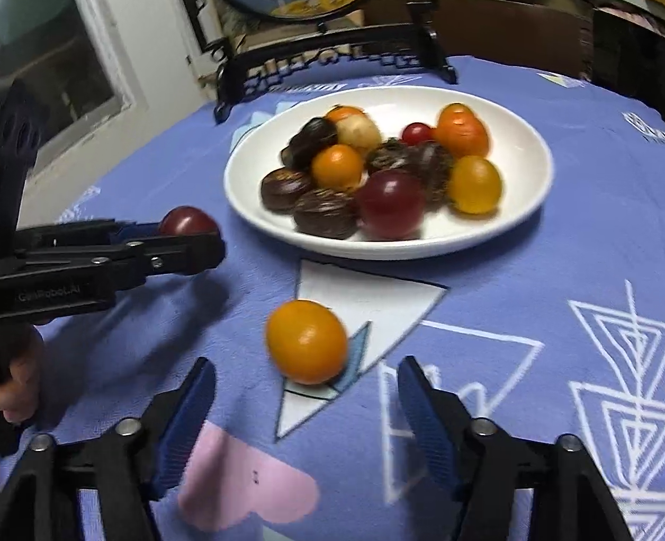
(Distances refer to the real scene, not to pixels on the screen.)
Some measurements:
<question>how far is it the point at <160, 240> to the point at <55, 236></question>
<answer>0.077m</answer>
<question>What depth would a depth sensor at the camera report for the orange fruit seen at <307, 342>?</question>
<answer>0.130m</answer>
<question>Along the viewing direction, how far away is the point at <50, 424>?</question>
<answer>0.137m</answer>
